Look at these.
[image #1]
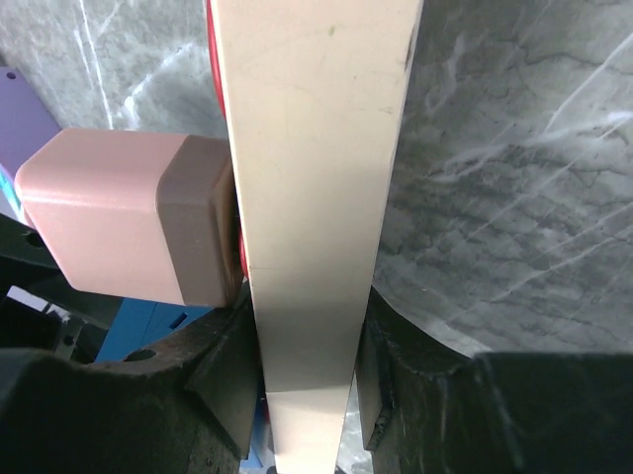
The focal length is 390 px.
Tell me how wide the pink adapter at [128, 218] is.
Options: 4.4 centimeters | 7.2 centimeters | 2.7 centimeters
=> 4.4 centimeters
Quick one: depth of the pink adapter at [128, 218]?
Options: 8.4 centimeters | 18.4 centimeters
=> 8.4 centimeters
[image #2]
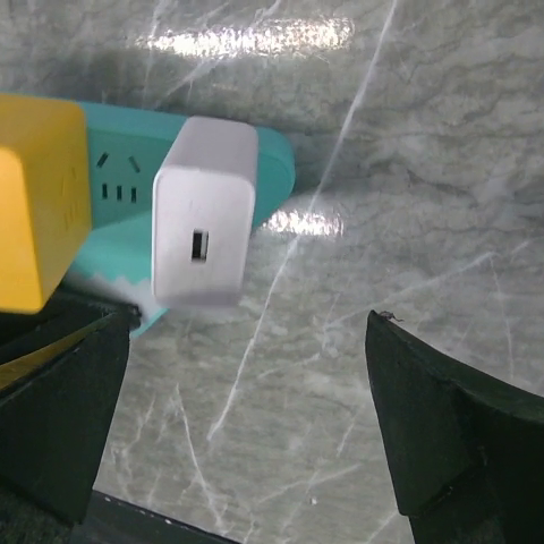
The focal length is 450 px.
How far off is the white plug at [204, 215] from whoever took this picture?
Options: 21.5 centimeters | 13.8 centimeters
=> 13.8 centimeters
